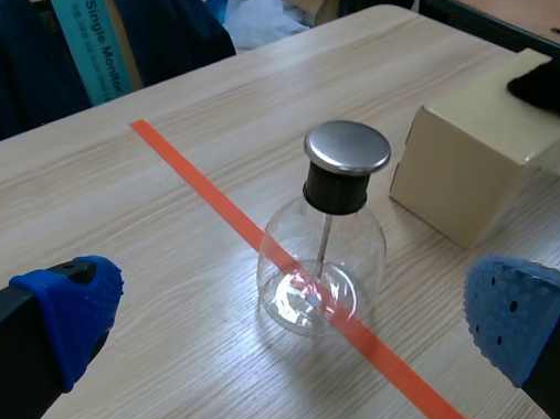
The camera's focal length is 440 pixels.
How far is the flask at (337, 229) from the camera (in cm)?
30.5
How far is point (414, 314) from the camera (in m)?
0.35
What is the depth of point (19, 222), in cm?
41.9
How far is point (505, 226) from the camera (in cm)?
41.6
